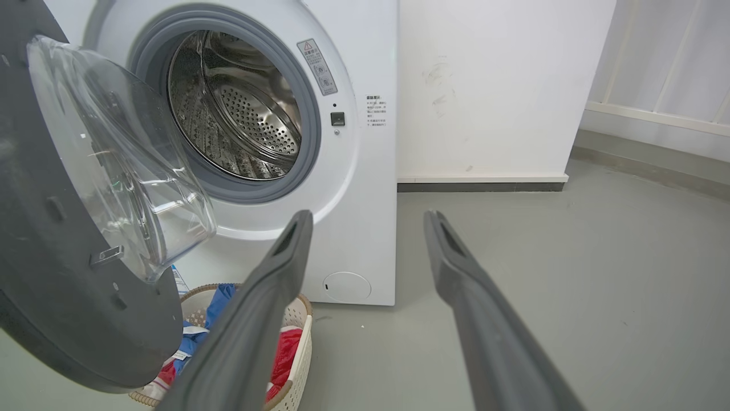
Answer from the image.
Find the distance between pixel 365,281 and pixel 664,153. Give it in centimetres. roughly 158.9 cm
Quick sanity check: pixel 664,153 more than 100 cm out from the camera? yes
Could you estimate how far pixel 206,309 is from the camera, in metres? roughly 0.577 m
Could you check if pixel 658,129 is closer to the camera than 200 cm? yes
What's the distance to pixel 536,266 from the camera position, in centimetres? roughly 79.9 cm
